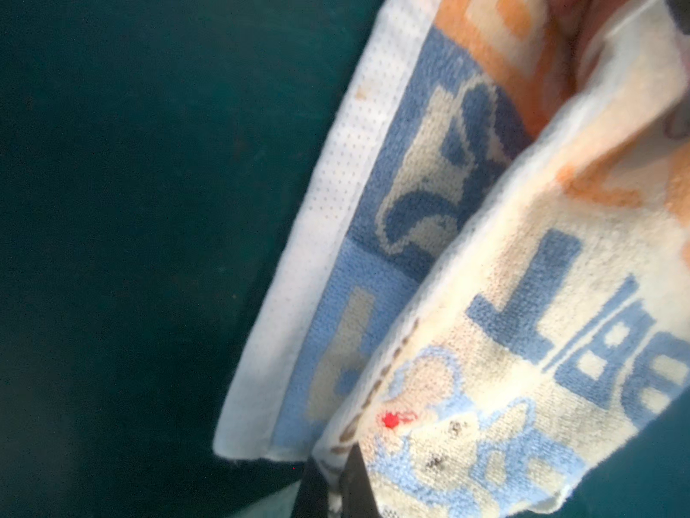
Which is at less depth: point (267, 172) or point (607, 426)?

Point (267, 172).

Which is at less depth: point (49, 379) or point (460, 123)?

Point (49, 379).

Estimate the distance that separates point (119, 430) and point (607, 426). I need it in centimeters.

17.5cm.

